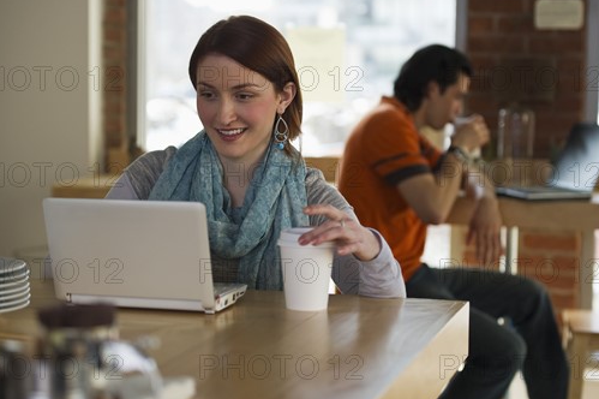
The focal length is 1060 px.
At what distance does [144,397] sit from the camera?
3.54 feet

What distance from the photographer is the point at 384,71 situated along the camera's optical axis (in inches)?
170

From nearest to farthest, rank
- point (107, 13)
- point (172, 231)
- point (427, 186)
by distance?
point (172, 231), point (427, 186), point (107, 13)

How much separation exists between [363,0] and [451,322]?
2.77 metres

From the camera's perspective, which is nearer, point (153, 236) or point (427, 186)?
point (153, 236)

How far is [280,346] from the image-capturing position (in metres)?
1.54

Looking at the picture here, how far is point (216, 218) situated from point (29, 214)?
7.78 ft

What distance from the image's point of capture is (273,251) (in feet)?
7.01

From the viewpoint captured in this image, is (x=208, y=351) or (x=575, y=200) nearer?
(x=208, y=351)

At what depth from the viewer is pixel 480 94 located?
13.5 feet

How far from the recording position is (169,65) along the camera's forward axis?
4557 millimetres

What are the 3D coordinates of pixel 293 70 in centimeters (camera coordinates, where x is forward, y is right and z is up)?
(228, -1, 28)

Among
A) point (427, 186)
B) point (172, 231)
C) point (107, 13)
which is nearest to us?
point (172, 231)

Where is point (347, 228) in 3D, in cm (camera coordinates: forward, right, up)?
(183, 8, -5)

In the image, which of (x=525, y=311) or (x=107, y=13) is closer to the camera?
(x=525, y=311)

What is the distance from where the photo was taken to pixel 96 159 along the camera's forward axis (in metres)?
4.37

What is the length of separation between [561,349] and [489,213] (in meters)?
0.47

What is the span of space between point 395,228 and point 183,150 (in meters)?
1.06

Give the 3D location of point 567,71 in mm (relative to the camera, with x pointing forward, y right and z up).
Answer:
(4062, 1030, 492)

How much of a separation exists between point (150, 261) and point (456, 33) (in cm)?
273

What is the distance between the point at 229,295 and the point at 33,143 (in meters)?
2.72

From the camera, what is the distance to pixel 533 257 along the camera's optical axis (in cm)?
408

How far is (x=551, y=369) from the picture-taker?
316cm
